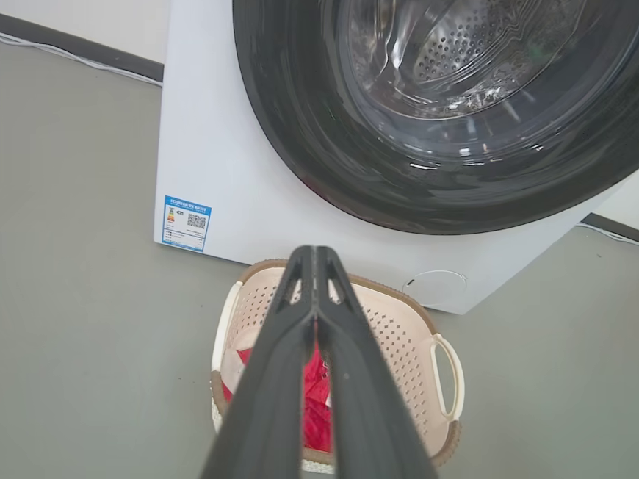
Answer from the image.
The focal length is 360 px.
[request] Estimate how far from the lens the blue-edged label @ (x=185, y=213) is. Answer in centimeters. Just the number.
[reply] 55.8
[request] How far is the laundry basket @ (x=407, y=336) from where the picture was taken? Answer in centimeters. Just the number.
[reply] 54.1
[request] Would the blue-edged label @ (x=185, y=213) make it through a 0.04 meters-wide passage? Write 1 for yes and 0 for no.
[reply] 0
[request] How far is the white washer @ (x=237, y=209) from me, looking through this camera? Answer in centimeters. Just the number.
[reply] 54.4
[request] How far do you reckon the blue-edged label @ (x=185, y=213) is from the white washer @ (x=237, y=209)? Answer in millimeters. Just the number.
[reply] 85
